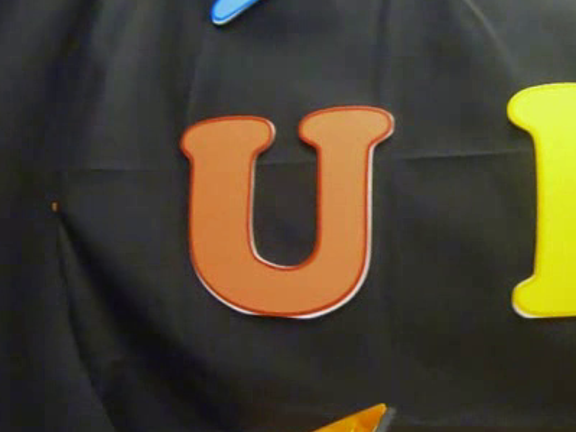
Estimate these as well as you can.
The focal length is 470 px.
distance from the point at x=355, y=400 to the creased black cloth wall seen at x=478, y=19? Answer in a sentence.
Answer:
I'd say 56.2cm.
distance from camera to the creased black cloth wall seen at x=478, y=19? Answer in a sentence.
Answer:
It's roughly 49.6cm from the lens.
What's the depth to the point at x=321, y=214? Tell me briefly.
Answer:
56.3cm or so.
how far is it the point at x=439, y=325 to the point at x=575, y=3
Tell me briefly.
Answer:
Straight line: 48.3cm.
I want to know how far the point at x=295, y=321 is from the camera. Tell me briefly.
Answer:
56.5cm.
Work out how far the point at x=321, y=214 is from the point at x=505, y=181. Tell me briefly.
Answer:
About 22.4cm apart.
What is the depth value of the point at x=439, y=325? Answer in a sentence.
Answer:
That's 48.9cm.
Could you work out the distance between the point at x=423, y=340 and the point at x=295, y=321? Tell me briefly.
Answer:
Close to 16.1cm.
